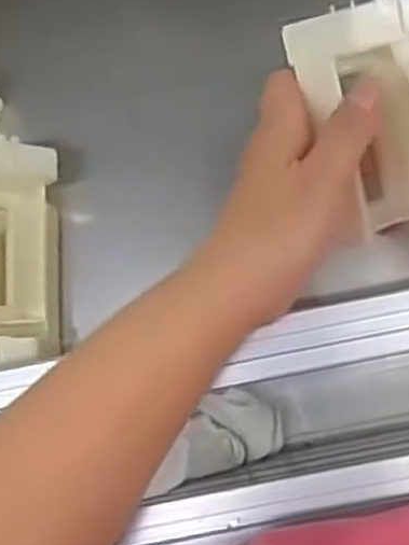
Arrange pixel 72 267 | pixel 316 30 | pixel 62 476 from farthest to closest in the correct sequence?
1. pixel 72 267
2. pixel 316 30
3. pixel 62 476

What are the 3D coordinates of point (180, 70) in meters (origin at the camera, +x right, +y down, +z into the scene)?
(-0.016, -0.140, 0.560)

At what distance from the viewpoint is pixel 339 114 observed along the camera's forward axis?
323mm

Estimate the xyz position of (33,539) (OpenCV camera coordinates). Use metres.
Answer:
(-0.063, 0.098, 0.299)

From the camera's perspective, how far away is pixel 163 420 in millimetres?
325

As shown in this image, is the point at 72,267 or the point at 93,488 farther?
the point at 72,267

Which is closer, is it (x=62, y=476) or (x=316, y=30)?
(x=62, y=476)

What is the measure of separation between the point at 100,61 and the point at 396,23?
11.16 inches

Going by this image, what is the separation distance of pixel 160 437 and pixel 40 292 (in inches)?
7.17

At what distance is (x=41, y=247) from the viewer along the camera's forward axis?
0.49 m

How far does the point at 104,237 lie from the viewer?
1.844 feet

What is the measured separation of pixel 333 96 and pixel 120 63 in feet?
0.83

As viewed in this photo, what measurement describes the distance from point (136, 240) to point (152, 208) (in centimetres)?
2.5

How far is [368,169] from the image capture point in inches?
15.50

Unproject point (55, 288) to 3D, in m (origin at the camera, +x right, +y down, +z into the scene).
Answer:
(-0.092, 0.010, 0.504)

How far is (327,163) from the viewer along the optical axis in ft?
1.04

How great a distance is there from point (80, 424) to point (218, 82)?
33.2cm

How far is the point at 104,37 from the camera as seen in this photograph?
0.55 metres

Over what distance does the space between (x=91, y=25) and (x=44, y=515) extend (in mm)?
360

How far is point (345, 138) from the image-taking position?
1.049 feet

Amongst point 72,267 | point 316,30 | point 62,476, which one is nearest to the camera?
point 62,476

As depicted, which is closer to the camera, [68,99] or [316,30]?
[316,30]

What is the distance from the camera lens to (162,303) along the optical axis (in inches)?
12.16
